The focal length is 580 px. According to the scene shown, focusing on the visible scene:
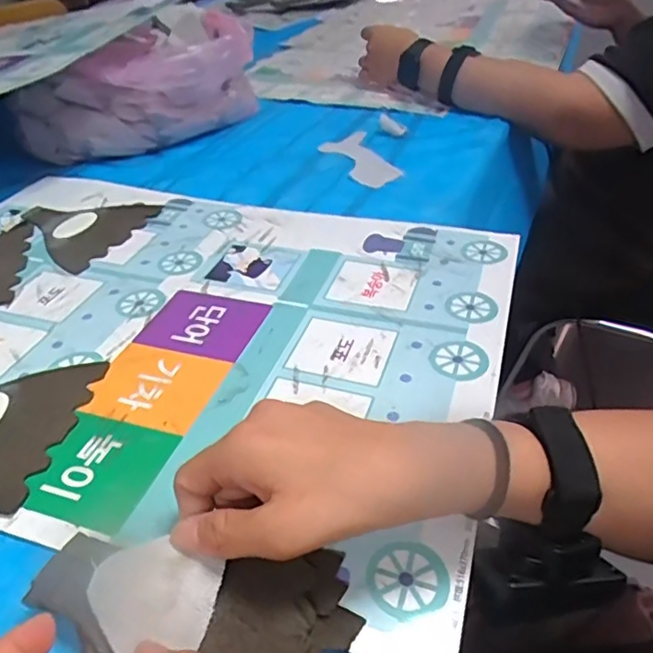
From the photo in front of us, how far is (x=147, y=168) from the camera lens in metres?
0.700

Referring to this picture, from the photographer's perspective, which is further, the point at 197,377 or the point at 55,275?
the point at 55,275

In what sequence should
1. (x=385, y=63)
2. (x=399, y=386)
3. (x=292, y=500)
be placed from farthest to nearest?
(x=385, y=63) > (x=399, y=386) > (x=292, y=500)

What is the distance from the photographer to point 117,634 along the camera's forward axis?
24.1cm

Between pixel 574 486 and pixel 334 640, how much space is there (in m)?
0.130

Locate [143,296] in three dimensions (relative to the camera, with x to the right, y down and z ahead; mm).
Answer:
(-155, -25, 487)

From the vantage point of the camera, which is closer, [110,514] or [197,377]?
[110,514]

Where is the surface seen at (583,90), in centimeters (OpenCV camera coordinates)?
(29.8, -27.4, 66.9)

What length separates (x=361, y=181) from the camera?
0.640m

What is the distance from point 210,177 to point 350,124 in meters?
0.222

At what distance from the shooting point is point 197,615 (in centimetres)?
25.0

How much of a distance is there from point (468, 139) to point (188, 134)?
1.153ft

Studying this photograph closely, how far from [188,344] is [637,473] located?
30.4 centimetres

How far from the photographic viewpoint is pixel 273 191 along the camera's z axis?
0.641 meters

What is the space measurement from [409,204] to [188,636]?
1.501 feet

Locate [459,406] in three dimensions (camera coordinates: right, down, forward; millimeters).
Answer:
(86, 52, 372)

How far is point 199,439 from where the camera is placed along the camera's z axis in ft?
1.163

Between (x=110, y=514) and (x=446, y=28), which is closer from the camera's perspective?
(x=110, y=514)

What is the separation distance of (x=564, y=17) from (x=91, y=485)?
929 millimetres

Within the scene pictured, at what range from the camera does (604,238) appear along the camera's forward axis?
0.806 metres

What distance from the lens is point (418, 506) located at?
250 millimetres

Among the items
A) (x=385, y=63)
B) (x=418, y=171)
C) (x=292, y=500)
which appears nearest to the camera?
(x=292, y=500)

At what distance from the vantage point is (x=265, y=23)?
4.064ft
